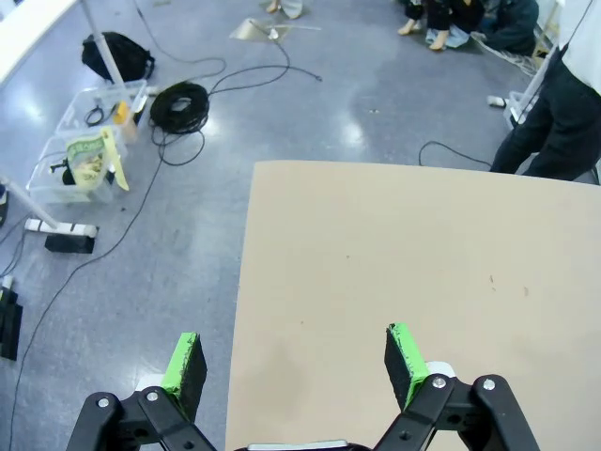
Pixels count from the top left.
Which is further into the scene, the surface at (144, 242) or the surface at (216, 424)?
The surface at (144, 242)
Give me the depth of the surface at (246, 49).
2.01 m
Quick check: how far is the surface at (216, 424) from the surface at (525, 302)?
1.11 m
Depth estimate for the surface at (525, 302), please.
0.38 m
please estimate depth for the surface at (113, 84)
1.90 m
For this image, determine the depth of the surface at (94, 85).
2.01 m
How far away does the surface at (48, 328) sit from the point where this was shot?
1.28 m
